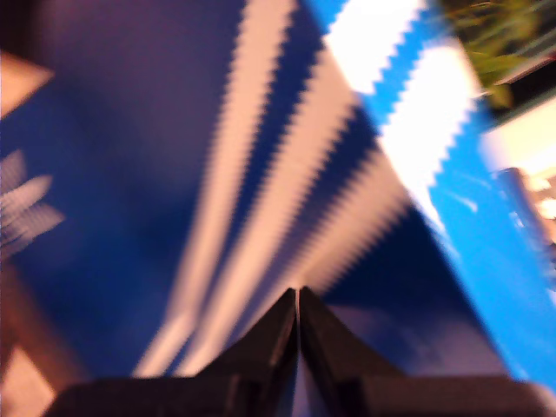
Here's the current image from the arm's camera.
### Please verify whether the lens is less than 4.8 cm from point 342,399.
No

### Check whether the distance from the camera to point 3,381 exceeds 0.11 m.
Yes

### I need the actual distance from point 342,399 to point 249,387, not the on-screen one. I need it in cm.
About 1.7 cm

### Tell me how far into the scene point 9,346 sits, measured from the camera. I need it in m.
About 0.270 m

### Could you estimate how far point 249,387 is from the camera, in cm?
About 6.5 cm

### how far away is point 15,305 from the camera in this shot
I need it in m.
About 0.276 m

